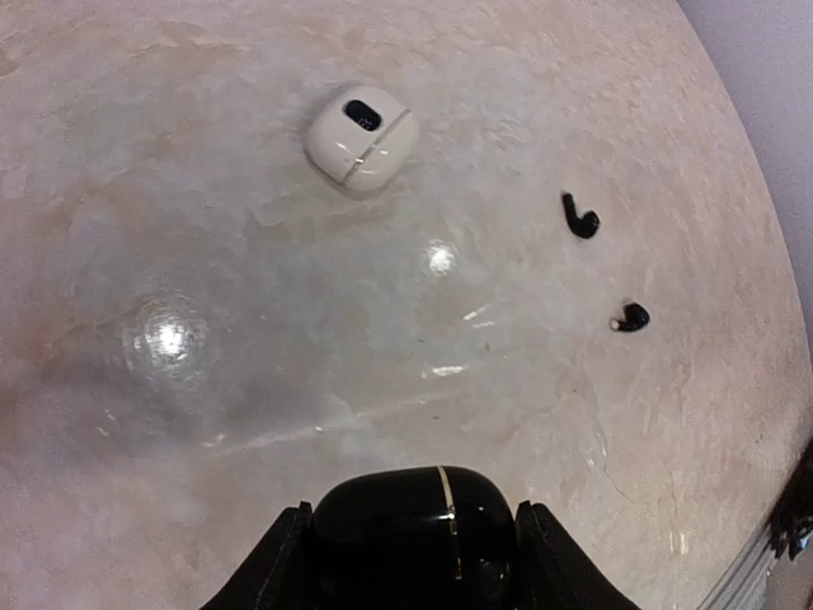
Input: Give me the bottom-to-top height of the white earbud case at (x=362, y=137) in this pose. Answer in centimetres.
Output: 2.5
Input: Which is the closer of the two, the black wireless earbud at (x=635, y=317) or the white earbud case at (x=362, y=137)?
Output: white earbud case
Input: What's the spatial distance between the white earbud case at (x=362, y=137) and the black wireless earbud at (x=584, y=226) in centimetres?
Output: 14.9
